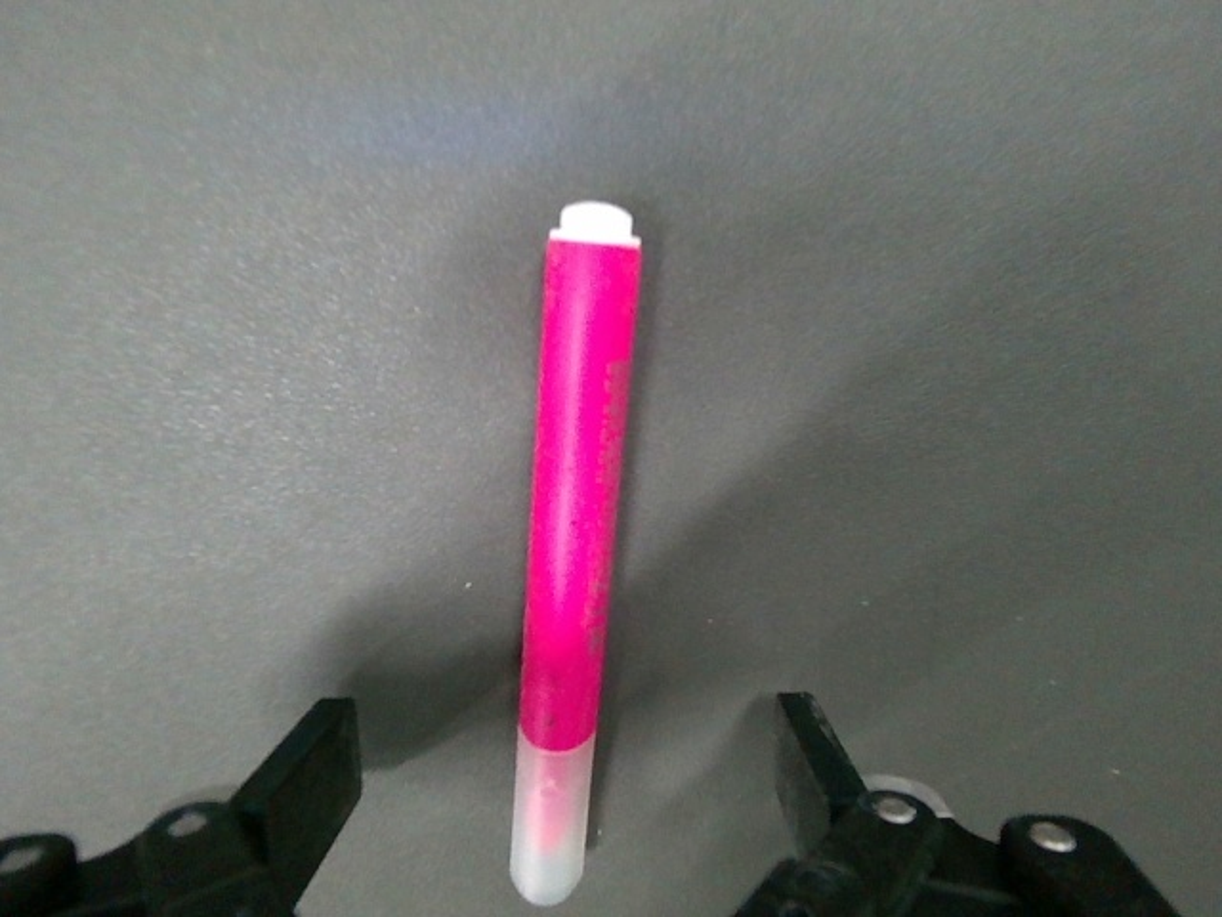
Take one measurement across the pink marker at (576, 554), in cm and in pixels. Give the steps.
True size ≈ 1.5 cm
Endpoints: (529, 550), (611, 557)
Size in the image = √((611 - 529)² + (557 - 550)²) = 82 px
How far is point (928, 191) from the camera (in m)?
0.133
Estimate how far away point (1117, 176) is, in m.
0.134
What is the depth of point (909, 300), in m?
0.137
